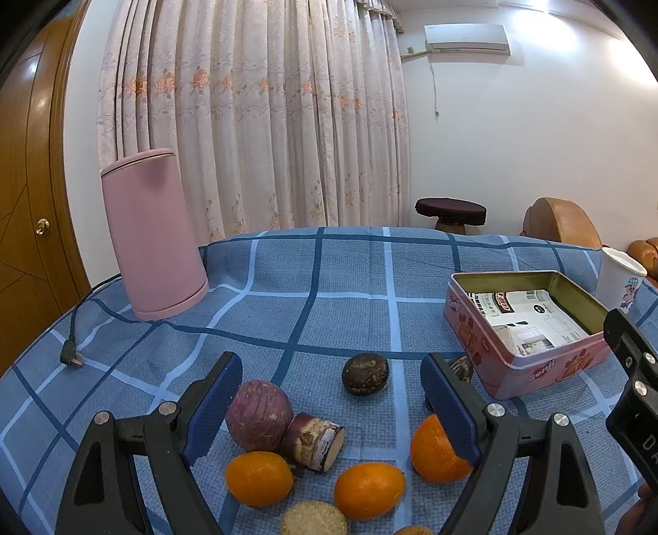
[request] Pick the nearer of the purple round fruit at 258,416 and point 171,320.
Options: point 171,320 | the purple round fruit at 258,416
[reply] the purple round fruit at 258,416
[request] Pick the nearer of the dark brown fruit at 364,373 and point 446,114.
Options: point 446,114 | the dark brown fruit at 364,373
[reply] the dark brown fruit at 364,373
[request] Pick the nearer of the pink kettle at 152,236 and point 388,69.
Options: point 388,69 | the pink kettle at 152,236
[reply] the pink kettle at 152,236
